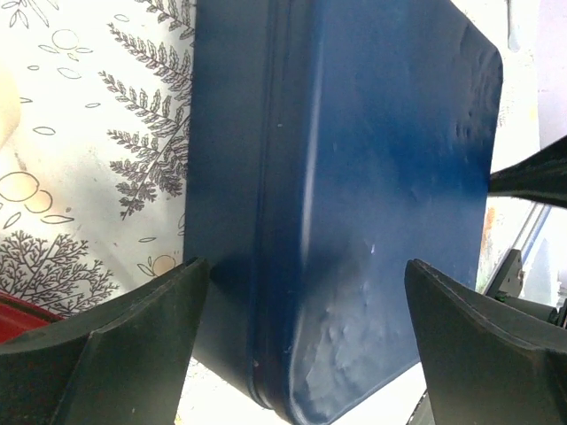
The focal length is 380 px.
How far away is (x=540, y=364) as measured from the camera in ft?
0.19

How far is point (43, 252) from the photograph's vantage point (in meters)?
0.14

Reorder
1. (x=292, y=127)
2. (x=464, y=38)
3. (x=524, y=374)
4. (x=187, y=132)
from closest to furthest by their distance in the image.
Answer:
(x=524, y=374)
(x=292, y=127)
(x=187, y=132)
(x=464, y=38)

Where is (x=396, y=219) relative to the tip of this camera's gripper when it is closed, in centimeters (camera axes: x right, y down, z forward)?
(3.9, -1.7, 1.2)

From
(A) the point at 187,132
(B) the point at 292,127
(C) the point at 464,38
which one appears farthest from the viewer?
(C) the point at 464,38

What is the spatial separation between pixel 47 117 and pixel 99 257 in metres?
0.05

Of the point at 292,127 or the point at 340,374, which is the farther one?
the point at 340,374

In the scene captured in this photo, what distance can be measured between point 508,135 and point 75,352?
48.4 centimetres

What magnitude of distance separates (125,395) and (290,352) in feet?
0.18

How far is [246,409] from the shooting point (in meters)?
0.21

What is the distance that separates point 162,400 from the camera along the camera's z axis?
0.11 meters

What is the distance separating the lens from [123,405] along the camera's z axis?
8.6 cm

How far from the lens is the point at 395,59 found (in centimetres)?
14.8

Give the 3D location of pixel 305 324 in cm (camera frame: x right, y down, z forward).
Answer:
(0.7, 3.8, 12.7)

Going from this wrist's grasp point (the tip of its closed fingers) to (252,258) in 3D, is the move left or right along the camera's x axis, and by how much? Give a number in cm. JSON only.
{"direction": "left", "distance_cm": 2.0}

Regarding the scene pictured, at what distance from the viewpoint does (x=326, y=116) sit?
123 mm

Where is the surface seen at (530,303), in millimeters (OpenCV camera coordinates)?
(281, 104, 409)

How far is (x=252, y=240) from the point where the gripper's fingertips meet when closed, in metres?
0.03

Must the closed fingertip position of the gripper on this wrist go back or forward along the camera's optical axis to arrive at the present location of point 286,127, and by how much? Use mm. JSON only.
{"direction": "back", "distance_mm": 26}

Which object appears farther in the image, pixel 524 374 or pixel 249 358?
pixel 249 358

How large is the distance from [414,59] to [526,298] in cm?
54.0

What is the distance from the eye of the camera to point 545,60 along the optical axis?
511 mm

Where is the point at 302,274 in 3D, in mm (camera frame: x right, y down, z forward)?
(6, 20, 124)

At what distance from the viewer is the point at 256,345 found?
5.18 inches

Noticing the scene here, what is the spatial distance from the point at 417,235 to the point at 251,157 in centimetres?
9.1

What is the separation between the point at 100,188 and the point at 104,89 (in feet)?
0.12

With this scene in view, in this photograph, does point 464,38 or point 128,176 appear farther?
point 464,38
